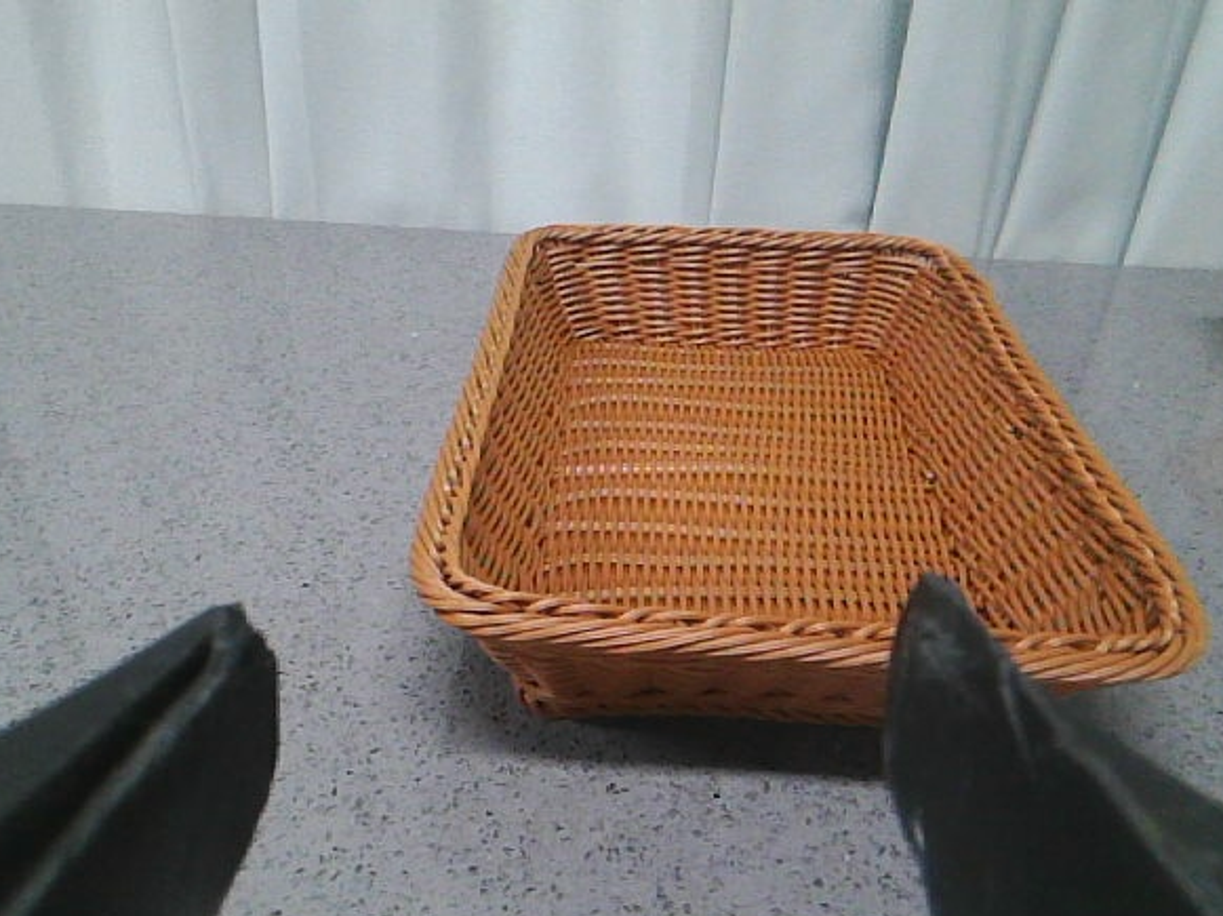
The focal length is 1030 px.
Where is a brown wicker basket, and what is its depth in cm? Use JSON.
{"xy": [725, 432], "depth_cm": 50.5}
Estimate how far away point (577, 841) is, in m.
0.31
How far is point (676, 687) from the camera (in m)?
0.33
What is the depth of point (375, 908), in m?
0.29
